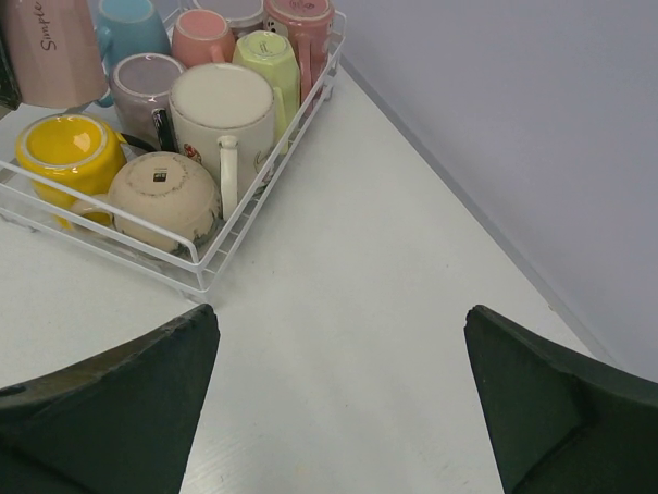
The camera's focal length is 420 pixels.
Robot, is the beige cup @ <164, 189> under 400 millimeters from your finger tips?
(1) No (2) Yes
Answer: (2) Yes
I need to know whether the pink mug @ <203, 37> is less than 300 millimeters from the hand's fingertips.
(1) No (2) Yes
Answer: (1) No
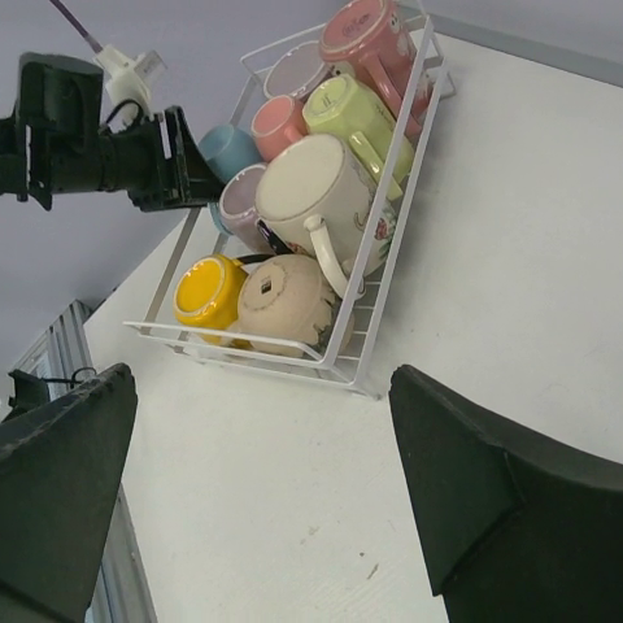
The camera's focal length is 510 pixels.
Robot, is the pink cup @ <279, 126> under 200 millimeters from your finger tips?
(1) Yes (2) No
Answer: (2) No
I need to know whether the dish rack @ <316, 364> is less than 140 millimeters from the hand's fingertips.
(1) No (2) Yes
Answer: (1) No
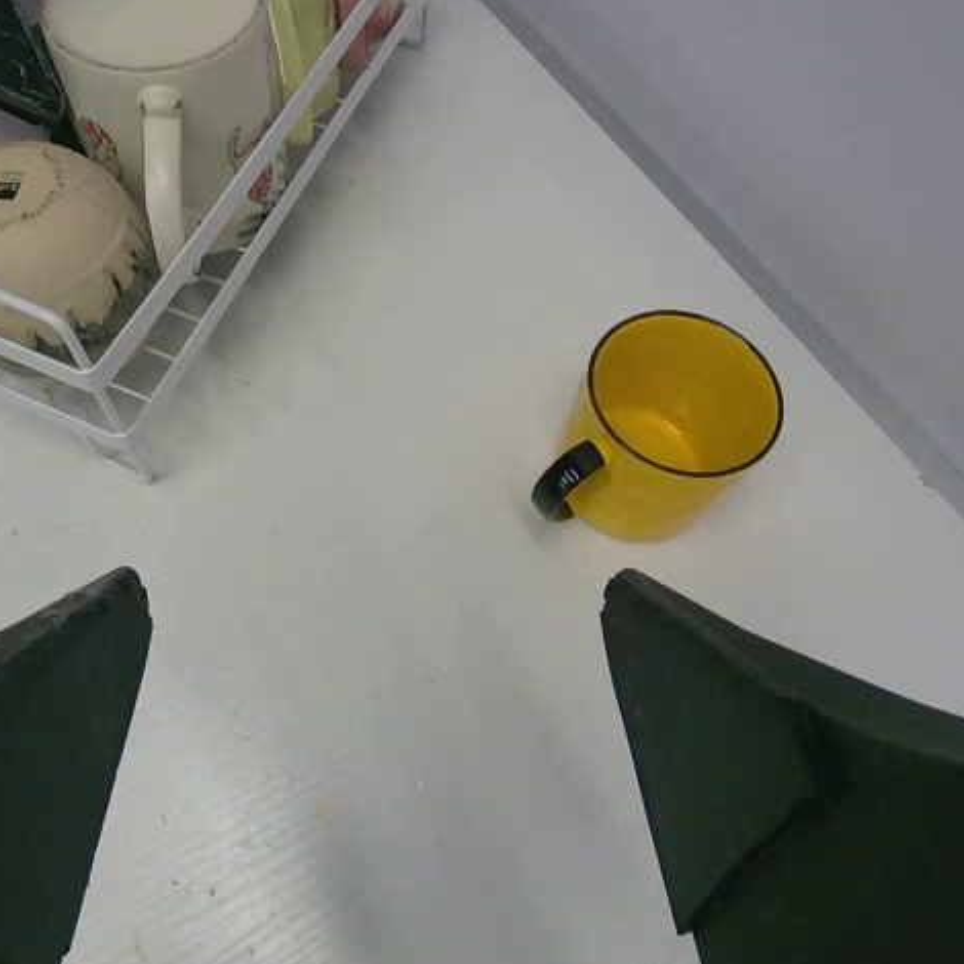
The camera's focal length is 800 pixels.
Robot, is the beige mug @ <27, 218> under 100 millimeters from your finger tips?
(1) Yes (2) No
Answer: (2) No
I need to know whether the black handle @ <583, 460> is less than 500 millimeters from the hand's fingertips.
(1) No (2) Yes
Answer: (2) Yes
